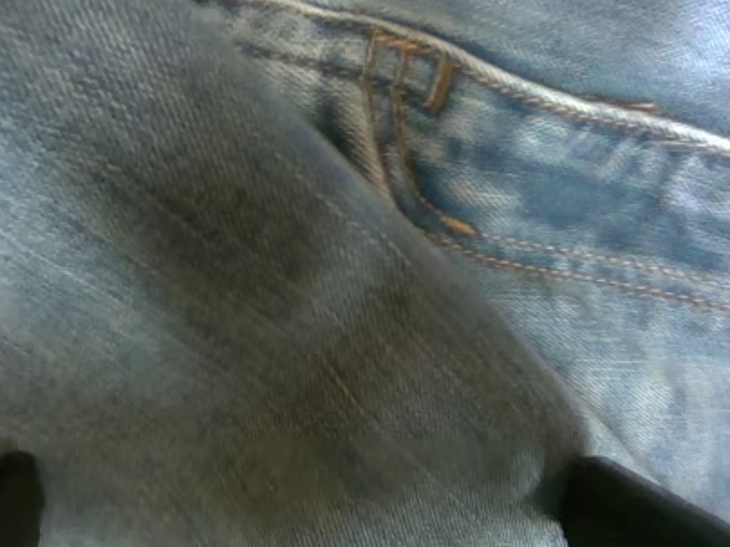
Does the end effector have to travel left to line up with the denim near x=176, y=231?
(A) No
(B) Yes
B
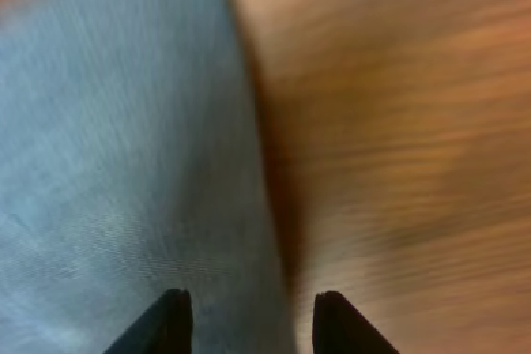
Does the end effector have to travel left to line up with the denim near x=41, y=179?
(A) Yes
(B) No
A
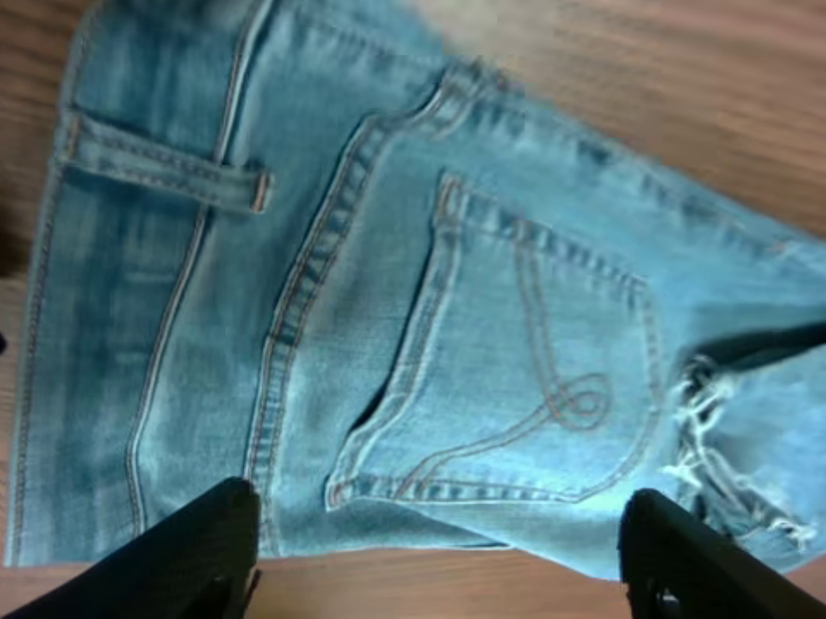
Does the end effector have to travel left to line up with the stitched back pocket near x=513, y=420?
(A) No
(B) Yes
A
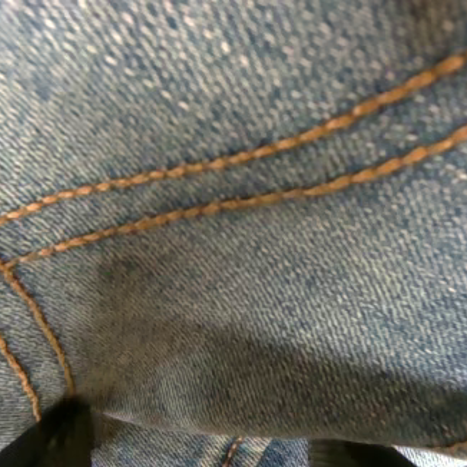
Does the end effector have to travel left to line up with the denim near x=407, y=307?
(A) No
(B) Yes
A
